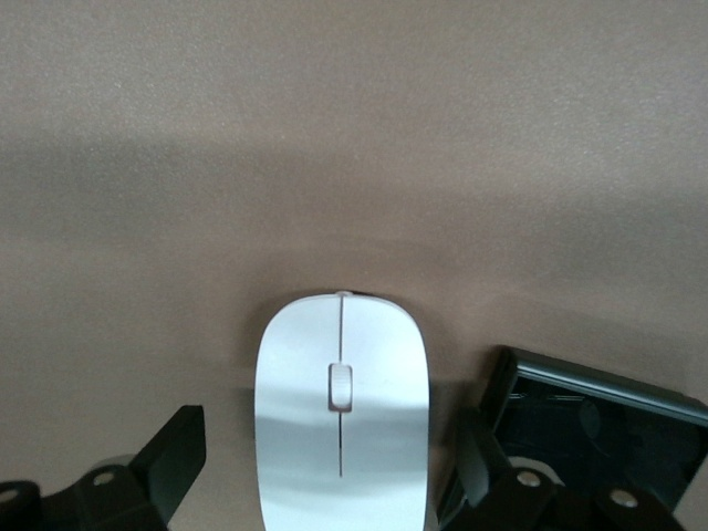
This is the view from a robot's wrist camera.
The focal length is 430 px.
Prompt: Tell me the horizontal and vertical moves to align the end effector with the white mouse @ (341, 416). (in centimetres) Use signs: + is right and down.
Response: [0.5, -1.9]

